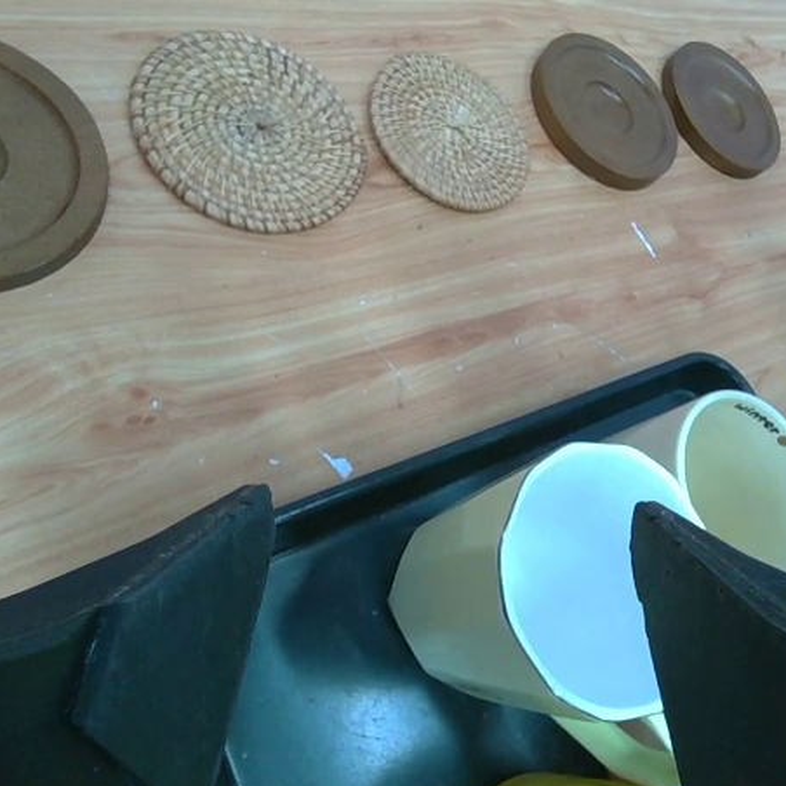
Tell me whether the dark coaster at <602, 108> is left or right of the end effector.
right
Tell me the along-axis distance from the gripper's tips to the tan woven coaster at <242, 129>. (Unit: millimetres) A rough figure will do. Leave out the unit.
219
gripper to the black rectangular tray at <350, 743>: go left or go right?
left
How far away does the black rectangular tray sit from the point where this was shot, in millimetres? A rough figure will do. Leave out the unit.
260
Sideways adjustment for the tan woven coaster at <242, 129>, in millimetres? A rough figure will do. Leave out the unit. Positive means right.
-101
